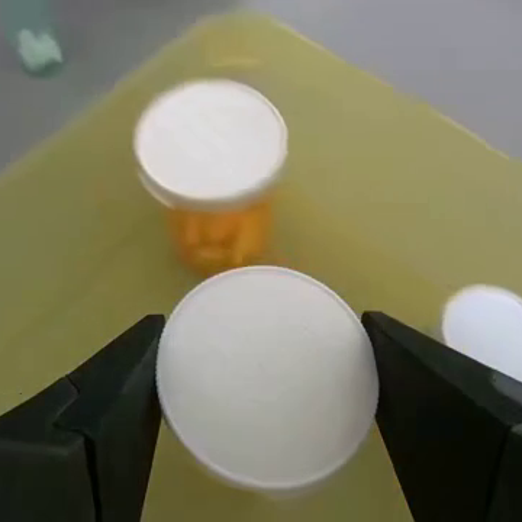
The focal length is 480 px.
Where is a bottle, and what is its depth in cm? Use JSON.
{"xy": [266, 374], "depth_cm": 9.5}
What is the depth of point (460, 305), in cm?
12.3
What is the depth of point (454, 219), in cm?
19.7
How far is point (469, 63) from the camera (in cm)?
23.5
